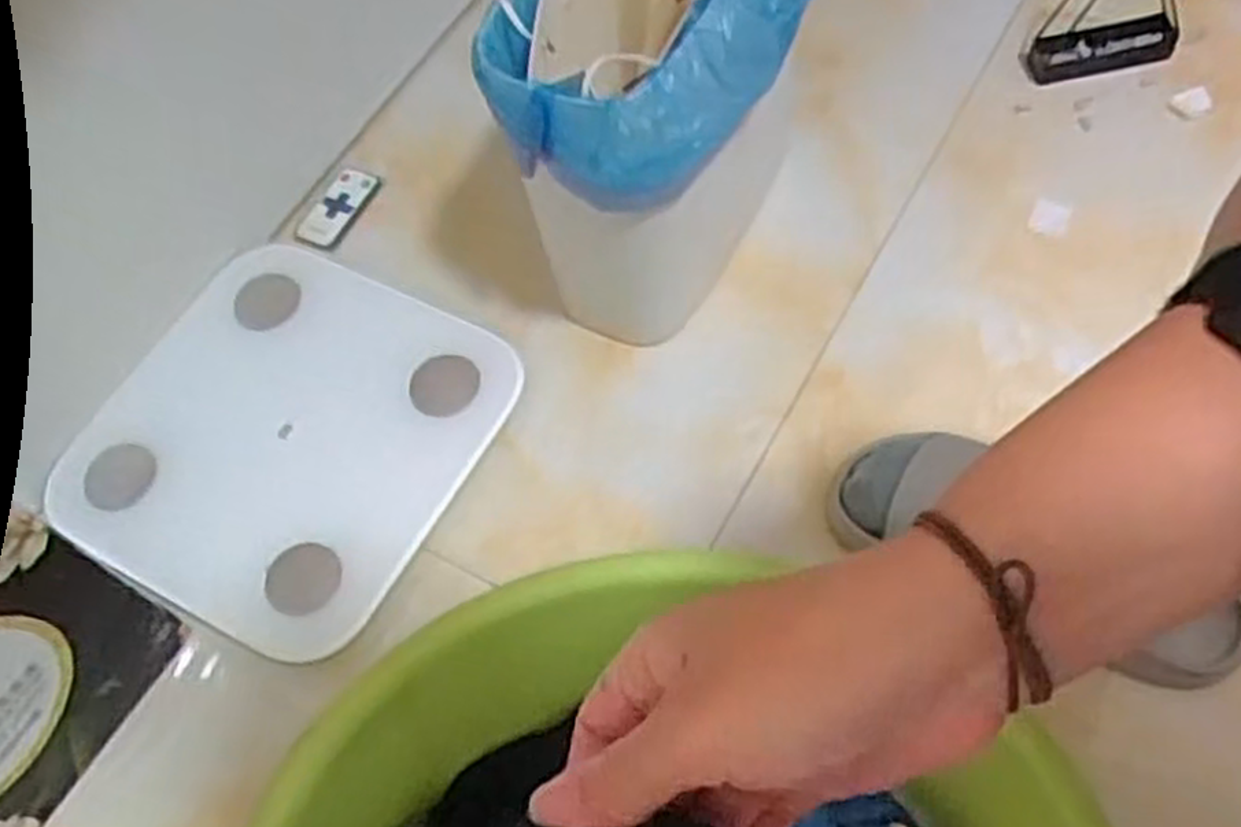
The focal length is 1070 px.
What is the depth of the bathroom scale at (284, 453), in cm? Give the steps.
Opposite edges: (395, 288), (171, 613)
True span ≈ 30.3 cm
Span in pixels = sqrt((395 - 171)^2 + (613 - 288)^2) = 395 px
Distance = focal length * true span / span in pixels = 1070 * 30.3 / 395 = 82.1 cm
